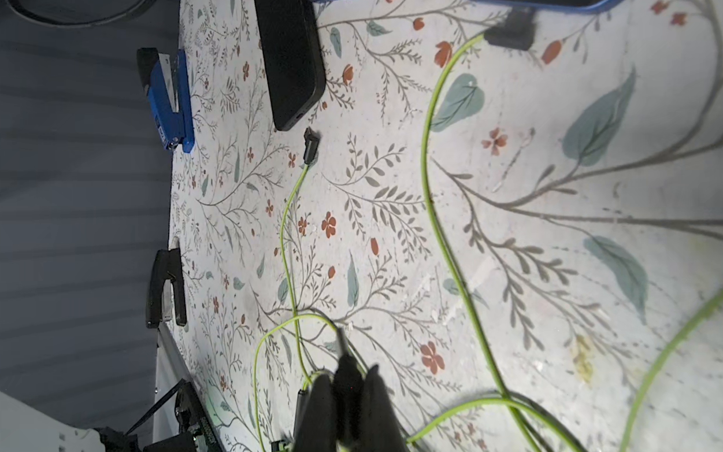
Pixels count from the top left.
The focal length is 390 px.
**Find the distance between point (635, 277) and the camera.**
13 cm

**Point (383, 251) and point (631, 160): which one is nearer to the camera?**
Point (631, 160)

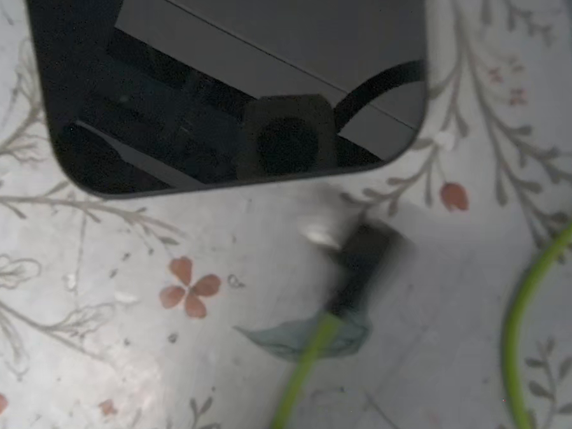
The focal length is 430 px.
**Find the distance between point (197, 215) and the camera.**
9 cm

